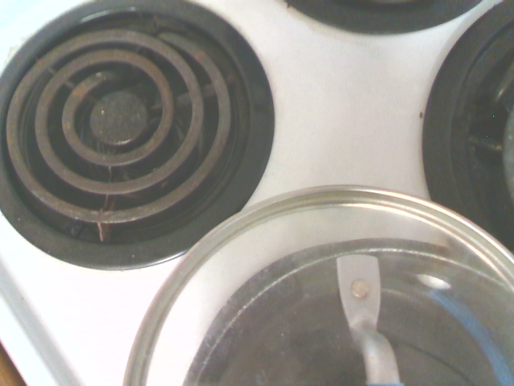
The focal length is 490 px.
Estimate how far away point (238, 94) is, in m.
0.301
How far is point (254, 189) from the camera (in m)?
0.287
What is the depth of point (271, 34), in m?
0.313
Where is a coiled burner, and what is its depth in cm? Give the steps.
Position in the image: (132, 128)
Edge pixels: (12, 88), (266, 159)
Size in the image = √((266 − 12)² + (159 − 88)²) = 264 px
Actual size ≈ 16.7 cm
Depth = focal length × actual size ÷ size in the image = 490 × 16.7 ÷ 264 = 31.0 cm
